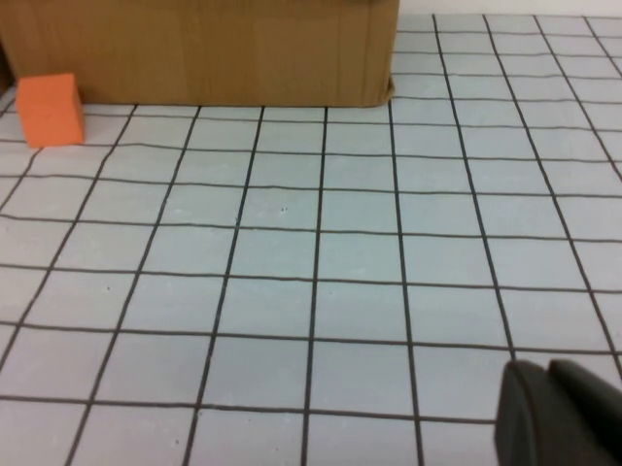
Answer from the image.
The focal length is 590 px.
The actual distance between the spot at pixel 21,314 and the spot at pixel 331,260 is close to 16 centimetres.
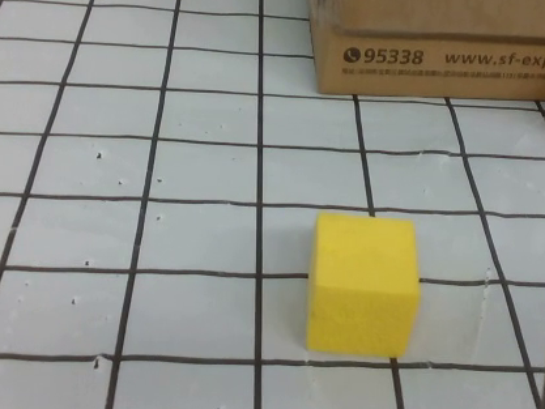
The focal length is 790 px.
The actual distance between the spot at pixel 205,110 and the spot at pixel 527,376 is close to 20 centimetres.
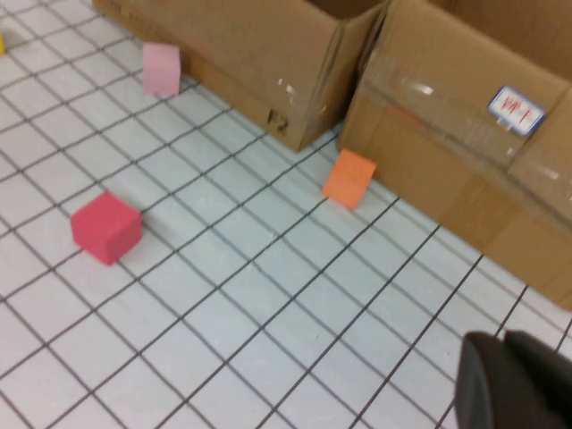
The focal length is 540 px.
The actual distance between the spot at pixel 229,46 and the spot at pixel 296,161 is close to 12 centimetres.
